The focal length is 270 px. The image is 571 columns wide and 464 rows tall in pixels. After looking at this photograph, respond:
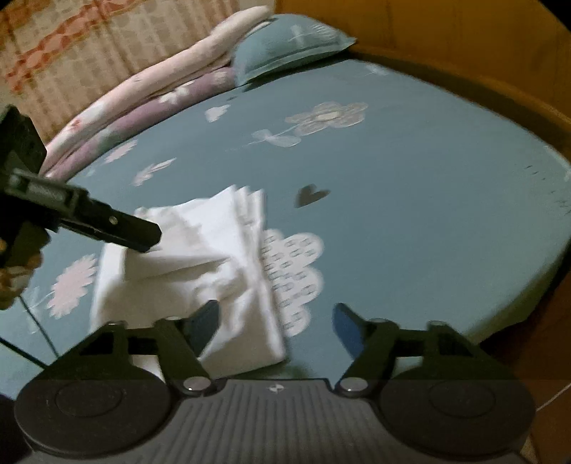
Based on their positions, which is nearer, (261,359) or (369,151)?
(261,359)

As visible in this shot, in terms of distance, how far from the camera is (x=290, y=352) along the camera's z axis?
0.214 metres

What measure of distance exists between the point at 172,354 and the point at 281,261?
8.42 inches

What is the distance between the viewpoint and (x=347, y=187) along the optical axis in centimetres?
32.7

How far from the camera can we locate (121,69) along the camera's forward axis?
1.809 meters

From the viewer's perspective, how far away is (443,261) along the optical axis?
22.1cm

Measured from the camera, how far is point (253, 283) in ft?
0.829

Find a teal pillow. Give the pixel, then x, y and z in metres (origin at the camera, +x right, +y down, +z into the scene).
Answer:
(289, 46), at (0.036, -0.667, 0.720)

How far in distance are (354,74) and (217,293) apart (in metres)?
0.743

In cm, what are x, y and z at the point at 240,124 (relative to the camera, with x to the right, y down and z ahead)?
(-9.2, -27.9, 57.7)

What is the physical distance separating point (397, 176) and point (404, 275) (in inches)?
5.87

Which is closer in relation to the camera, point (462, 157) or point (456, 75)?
point (462, 157)

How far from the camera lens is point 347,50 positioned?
769 mm

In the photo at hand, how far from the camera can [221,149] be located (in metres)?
0.507

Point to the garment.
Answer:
[200, 264]

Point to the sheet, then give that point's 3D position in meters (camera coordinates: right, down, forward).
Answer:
(410,214), at (0.147, -0.031, 0.268)

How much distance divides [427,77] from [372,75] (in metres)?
0.168

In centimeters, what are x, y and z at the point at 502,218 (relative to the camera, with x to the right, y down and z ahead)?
(25.6, -2.6, 22.1)

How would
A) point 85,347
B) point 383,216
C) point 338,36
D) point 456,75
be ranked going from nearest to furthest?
point 85,347 → point 383,216 → point 456,75 → point 338,36

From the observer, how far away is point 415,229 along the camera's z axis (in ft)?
0.834
